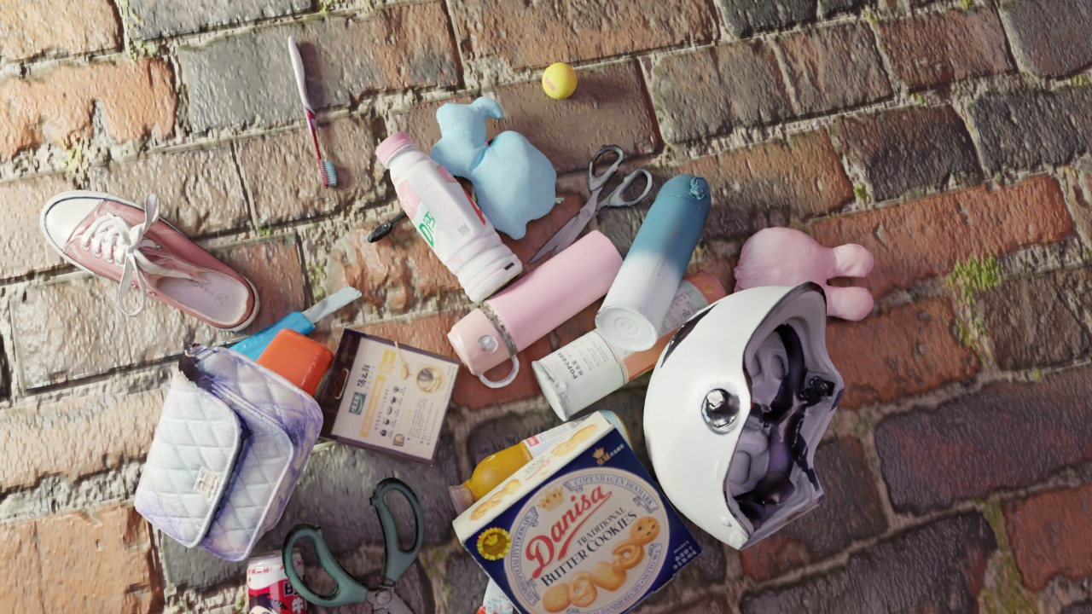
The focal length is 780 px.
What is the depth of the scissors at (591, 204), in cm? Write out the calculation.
Edge pixels: (606, 145), (535, 262)
True size across the line of sight ~ 15.6 cm
Apparent size = sqrt((606 - 535)**2 + (262 - 145)**2) = 137 px
Distance from the camera = focal length * true size / apparent size = 780 * 15.6 / 137 = 88.8 cm
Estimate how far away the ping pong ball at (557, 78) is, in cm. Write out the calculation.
Edge pixels: (559, 62), (559, 99)
True size across the line of sight ~ 4.3 cm
Apparent size = 99 - 62 = 37 px
Distance from the camera = focal length * true size / apparent size = 780 * 4.3 / 37 = 90.6 cm
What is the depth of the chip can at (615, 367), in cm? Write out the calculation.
Edge pixels: (542, 393), (725, 293)
True size across the line of sight ~ 22.3 cm
Apparent size = sqrt((725 - 542)**2 + (393 - 293)**2) = 209 px
Distance from the camera = focal length * true size / apparent size = 780 * 22.3 / 209 = 83.2 cm
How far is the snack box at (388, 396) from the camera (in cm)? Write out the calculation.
Edge pixels: (322, 379), (446, 415)
True size across the line of sight ~ 13.2 cm
Apparent size = sqrt((446 - 322)**2 + (415 - 379)**2) = 129 px
Distance from the camera = focal length * true size / apparent size = 780 * 13.2 / 129 = 79.8 cm
